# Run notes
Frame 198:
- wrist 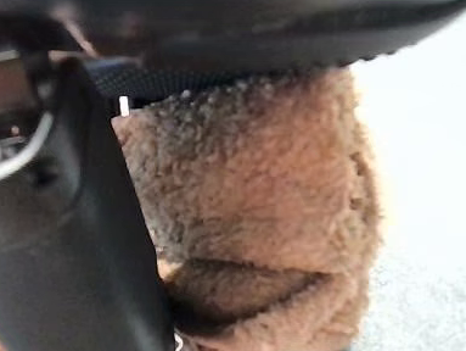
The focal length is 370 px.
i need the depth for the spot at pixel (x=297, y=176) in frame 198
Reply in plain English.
The camera is separated from the spot at pixel (x=297, y=176) in frame 198 by 7.9 centimetres.
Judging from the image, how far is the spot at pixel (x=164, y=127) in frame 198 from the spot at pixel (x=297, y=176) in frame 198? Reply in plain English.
The actual distance between the spot at pixel (x=164, y=127) in frame 198 and the spot at pixel (x=297, y=176) in frame 198 is close to 3.1 centimetres.
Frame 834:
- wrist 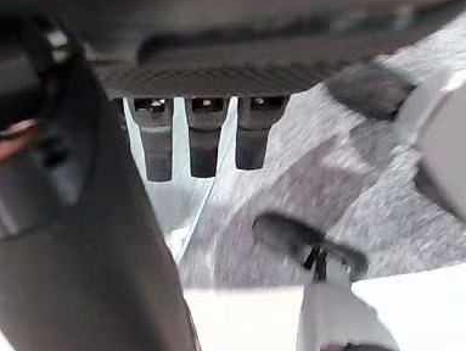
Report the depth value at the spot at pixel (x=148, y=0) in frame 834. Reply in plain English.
From the look of it, the spot at pixel (x=148, y=0) in frame 834 is 5.3 centimetres from the camera.
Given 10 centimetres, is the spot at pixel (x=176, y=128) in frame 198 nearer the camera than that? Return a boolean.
true
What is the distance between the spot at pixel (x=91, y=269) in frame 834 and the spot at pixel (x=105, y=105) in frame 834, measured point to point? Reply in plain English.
distance from the spot at pixel (x=91, y=269) in frame 834 to the spot at pixel (x=105, y=105) in frame 834 is roughly 3.0 centimetres
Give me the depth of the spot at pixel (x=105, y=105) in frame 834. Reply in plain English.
The spot at pixel (x=105, y=105) in frame 834 has a depth from the camera of 6.4 centimetres.
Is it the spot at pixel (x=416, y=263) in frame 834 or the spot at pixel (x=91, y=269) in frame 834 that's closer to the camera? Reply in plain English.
The nearer to the camera, of the spot at pixel (x=416, y=263) in frame 834 and the spot at pixel (x=91, y=269) in frame 834, is the spot at pixel (x=91, y=269) in frame 834.
